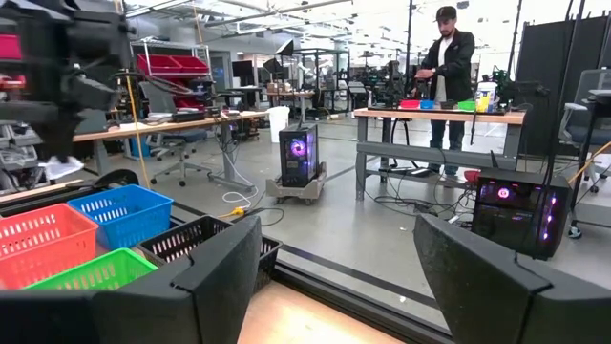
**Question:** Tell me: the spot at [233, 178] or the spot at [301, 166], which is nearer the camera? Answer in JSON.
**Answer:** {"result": "spot at [301, 166]"}

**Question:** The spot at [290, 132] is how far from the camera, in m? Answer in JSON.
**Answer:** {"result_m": 2.43}

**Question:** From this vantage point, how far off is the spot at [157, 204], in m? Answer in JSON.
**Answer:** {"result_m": 0.54}

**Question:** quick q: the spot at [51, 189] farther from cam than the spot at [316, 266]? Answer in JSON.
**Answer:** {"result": false}

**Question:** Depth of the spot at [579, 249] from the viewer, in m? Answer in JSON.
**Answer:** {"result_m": 1.76}

